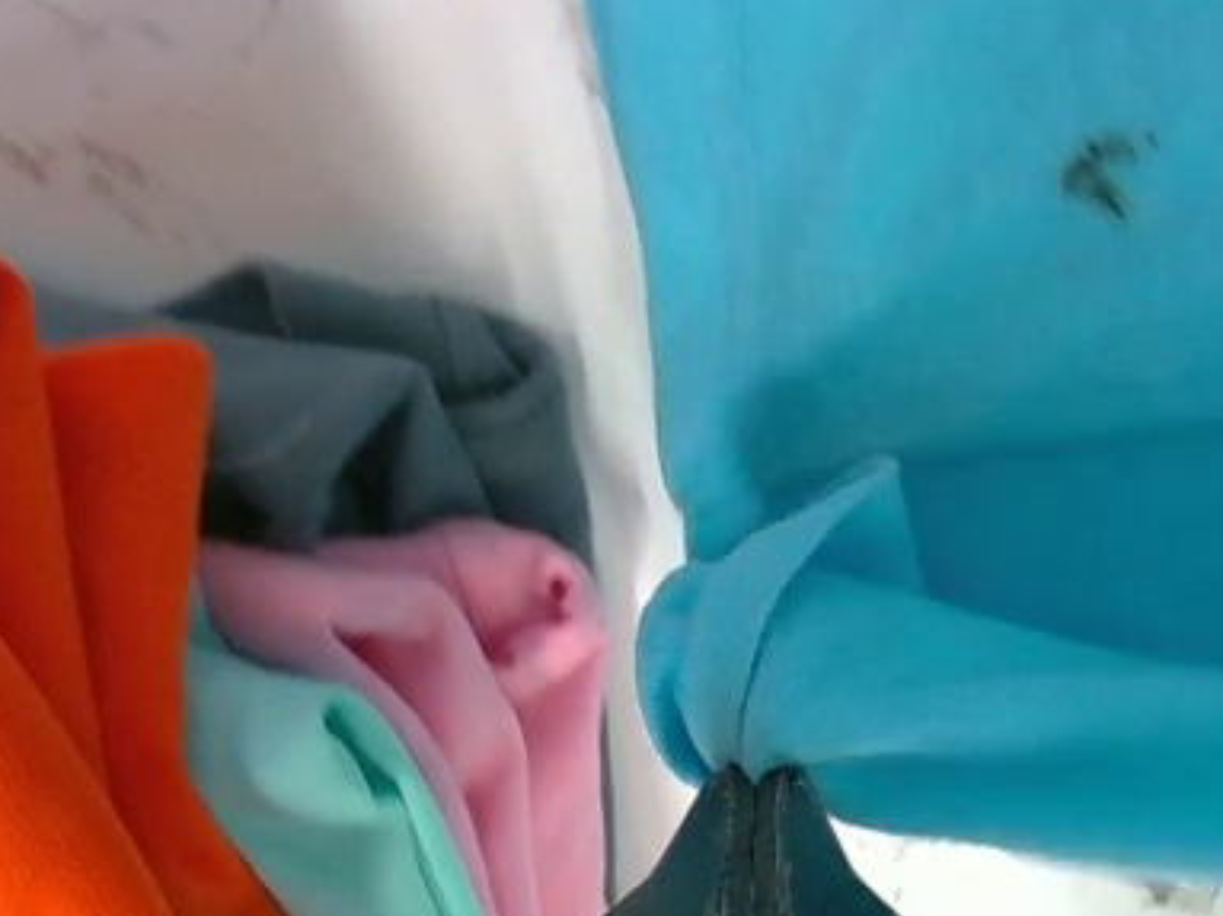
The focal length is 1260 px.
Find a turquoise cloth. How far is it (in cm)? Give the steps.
Pixel: (298, 767)
Edge pixels: (256, 868), (409, 758)
Apparent span = √((409 - 256)² + (868 - 758)²) = 188 px
Physical span ≈ 2.4 cm
Distance from the camera = focal length · physical span / apparent span = 1260 · 2.4 / 188 = 16.1 cm
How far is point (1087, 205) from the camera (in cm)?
17.2
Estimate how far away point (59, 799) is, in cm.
14.0
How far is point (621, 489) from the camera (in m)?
0.217
